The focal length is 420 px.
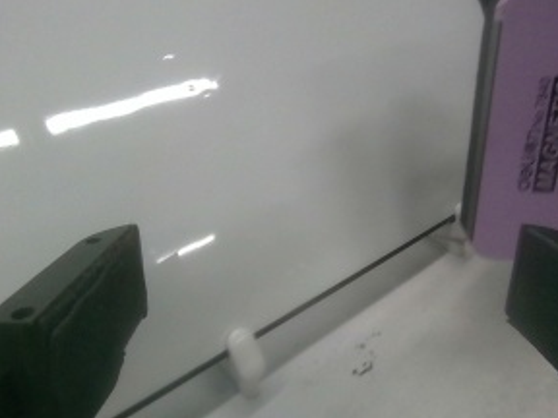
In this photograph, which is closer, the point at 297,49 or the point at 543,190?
the point at 543,190

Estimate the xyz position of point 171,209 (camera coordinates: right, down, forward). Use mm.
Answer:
(-44, 0, 173)

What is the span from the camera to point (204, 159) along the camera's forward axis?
183mm

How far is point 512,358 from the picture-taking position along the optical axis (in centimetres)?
21.6

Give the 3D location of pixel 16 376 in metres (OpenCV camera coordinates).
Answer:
(-0.038, 0.024, 0.060)

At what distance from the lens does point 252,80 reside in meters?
0.201

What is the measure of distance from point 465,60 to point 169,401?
283mm

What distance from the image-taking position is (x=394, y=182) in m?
0.242

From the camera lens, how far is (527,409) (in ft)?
0.640

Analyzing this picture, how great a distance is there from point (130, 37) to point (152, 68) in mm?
14

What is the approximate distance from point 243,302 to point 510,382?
0.140 meters

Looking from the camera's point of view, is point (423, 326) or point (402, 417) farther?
point (423, 326)

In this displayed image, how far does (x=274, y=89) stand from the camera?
0.206 metres

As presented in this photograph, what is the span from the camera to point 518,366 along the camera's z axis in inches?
8.38

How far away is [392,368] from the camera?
0.680 ft

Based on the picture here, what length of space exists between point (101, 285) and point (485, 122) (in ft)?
0.511

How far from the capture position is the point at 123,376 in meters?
0.156

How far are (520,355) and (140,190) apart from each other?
0.208 meters

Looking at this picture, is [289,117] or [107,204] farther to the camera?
[289,117]

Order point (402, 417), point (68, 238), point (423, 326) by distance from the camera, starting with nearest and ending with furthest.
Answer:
point (68, 238) < point (402, 417) < point (423, 326)

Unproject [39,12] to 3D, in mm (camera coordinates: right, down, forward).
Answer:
(-88, -73, 156)

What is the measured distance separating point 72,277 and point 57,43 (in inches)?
4.86

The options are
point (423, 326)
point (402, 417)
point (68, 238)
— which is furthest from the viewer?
point (423, 326)
